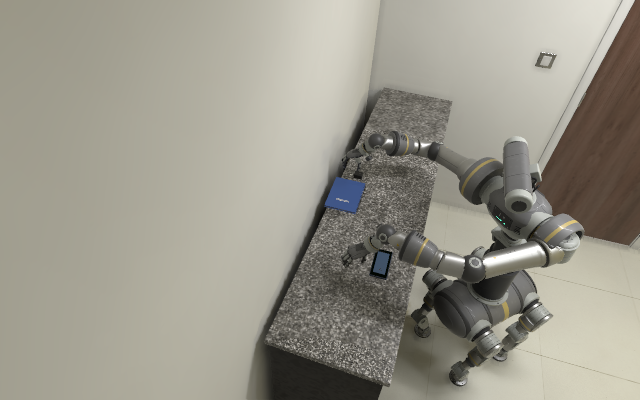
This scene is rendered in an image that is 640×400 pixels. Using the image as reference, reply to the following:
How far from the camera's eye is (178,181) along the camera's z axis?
72.2 cm

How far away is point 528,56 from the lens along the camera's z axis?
238.0 cm

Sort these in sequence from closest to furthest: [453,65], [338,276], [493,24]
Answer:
[338,276] → [493,24] → [453,65]

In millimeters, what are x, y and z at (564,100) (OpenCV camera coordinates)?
(1455, -592, 2484)

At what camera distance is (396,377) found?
2.287 meters

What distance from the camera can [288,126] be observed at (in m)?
1.263

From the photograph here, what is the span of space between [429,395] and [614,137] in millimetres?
1896

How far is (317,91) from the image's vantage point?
1.502m

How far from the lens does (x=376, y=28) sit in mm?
2518

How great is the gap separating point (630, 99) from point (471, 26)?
0.997 meters

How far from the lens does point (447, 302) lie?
1.998m

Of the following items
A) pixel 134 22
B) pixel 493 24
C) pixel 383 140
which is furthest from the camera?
pixel 493 24

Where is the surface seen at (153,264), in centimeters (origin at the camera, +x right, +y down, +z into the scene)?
(-28.2, 10.9, 70.6)

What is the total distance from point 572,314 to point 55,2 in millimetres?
3012

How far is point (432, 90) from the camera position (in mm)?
2685

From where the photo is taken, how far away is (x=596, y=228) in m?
3.017

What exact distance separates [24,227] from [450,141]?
277.1cm

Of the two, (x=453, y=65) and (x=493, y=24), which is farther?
(x=453, y=65)

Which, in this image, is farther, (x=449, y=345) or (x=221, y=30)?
(x=449, y=345)

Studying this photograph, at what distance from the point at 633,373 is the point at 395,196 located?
176.0 centimetres

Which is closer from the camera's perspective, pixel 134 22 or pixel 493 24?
pixel 134 22

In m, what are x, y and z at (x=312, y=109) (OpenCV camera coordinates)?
(-0.027, -0.324, 1.493)

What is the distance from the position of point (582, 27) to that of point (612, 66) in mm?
293
